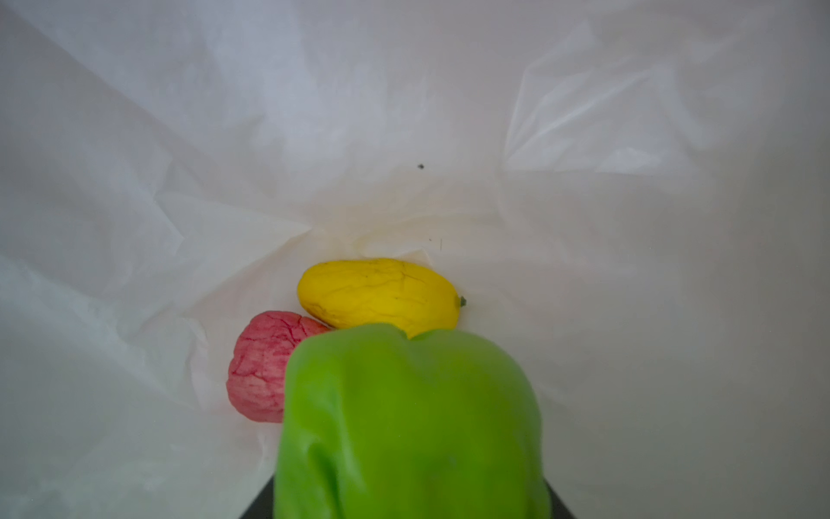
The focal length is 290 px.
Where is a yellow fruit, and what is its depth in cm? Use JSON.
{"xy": [396, 293], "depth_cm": 17.5}
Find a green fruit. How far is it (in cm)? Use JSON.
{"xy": [454, 455], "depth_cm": 6.0}
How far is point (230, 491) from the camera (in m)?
0.195
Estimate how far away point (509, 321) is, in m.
0.188
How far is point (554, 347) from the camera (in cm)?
17.2
